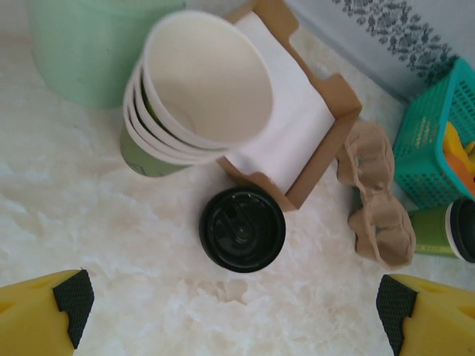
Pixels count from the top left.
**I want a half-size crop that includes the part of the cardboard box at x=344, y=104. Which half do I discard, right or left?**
Left.

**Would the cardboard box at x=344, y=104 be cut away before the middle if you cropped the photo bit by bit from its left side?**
No.

